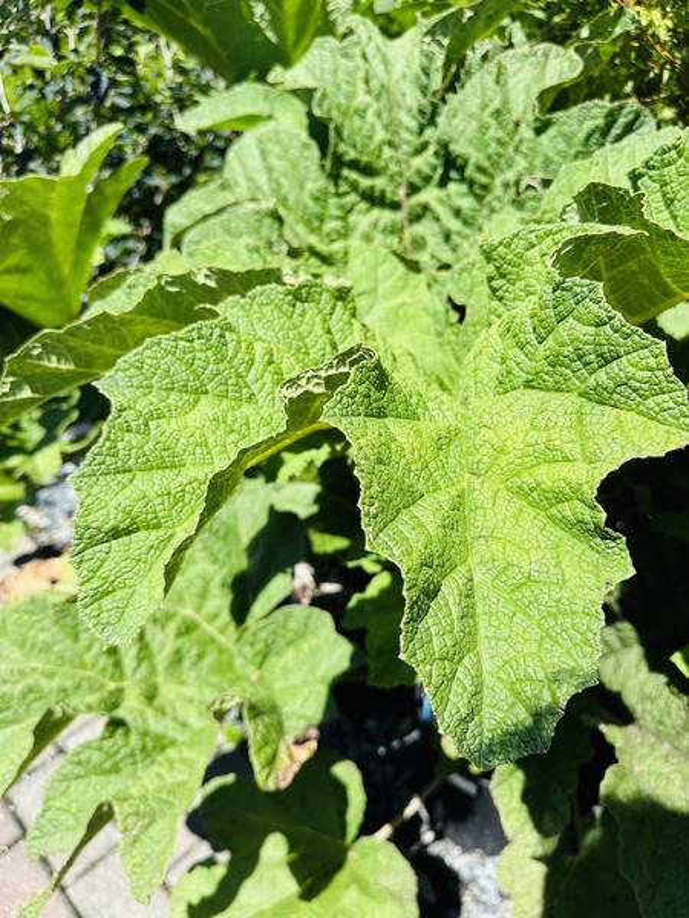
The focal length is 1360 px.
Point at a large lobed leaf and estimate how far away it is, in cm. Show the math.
Location: (199, 436)
Opposite edges: (80, 602), (319, 286)
Size in pixels = sqrt((319 - 80)^2 + (602 - 286)^2) = 396 px
Real size ≈ 22.0 cm
Depth = focal length * real size / size in pixels = 1360 * 22.0 / 396 = 75.6 cm
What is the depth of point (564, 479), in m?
0.718
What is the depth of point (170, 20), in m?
1.040
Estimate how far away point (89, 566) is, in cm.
73.7
